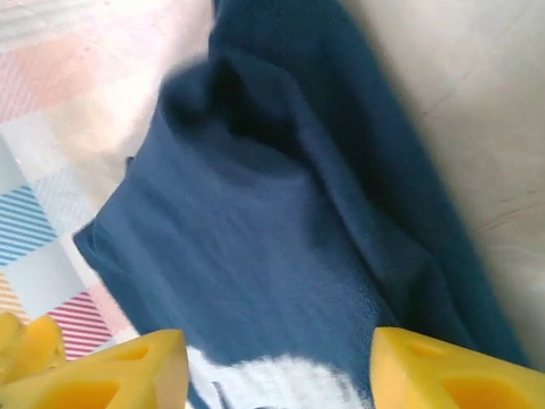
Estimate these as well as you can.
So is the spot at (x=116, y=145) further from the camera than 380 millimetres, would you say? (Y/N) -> N
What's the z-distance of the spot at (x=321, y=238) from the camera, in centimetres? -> I'd say 10.7 centimetres.
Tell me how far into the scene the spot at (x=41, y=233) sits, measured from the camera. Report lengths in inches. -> That's 24.5 inches.
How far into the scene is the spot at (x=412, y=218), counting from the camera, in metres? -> Its depth is about 0.104 metres.
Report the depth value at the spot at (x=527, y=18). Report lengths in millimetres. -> Looks like 74 millimetres.
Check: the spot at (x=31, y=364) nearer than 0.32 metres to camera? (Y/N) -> Y
